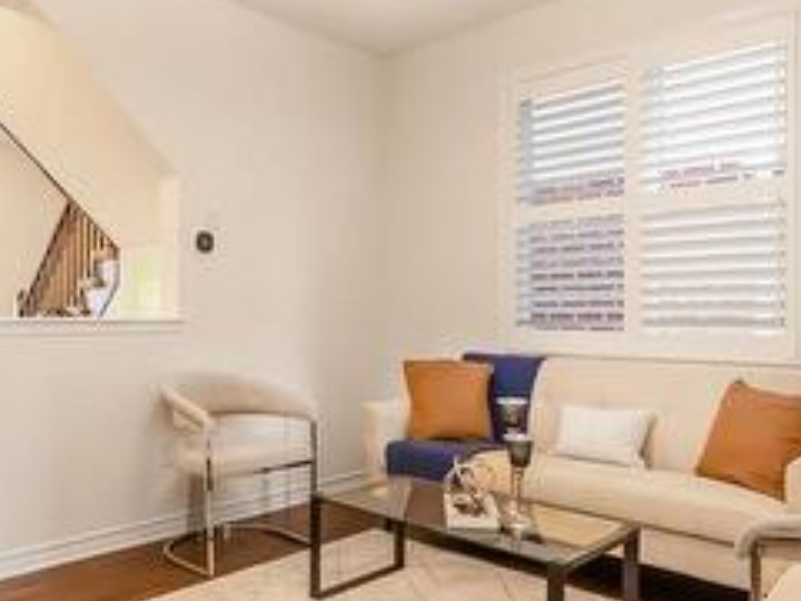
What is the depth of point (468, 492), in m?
2.554
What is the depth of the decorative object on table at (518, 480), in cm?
248.6
